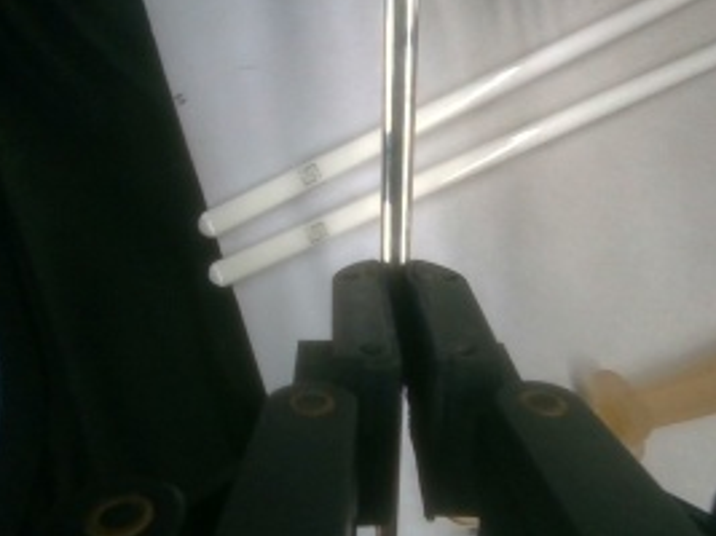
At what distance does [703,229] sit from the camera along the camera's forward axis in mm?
162

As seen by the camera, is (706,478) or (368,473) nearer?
(368,473)

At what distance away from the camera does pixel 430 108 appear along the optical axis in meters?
0.157

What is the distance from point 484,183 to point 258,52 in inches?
2.77

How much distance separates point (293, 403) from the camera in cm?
6.9

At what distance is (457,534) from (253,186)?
116 mm

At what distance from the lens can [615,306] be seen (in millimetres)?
164

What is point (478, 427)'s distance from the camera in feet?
0.244

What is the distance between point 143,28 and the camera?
0.155m

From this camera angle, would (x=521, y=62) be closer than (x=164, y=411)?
Yes

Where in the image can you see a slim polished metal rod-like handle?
[398, 95]

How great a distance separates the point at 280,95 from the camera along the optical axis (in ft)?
0.515

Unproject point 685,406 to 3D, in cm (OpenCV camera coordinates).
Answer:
(8.6, 3.7, 15.6)

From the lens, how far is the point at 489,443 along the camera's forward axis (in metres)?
0.072

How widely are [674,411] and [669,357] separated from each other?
16mm

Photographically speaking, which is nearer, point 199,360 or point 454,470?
point 454,470

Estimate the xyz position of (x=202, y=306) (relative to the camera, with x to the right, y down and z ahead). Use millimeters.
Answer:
(-48, 12, 178)

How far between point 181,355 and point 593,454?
151mm
